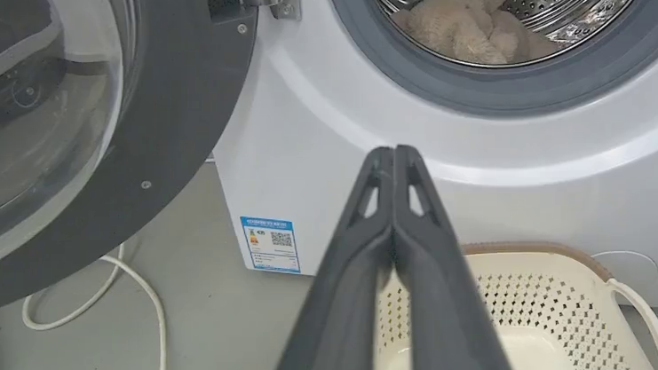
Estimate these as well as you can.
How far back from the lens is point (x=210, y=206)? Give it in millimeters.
Maybe 821 mm.
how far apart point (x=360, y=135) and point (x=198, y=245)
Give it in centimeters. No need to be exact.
Approximately 40 cm.
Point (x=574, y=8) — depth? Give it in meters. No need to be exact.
I'd say 0.65 m.
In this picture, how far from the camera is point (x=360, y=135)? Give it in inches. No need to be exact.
The camera is 19 in from point (x=360, y=135).
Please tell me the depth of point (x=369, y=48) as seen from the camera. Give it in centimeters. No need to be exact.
41 cm from the camera.
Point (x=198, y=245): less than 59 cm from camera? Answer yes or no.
no
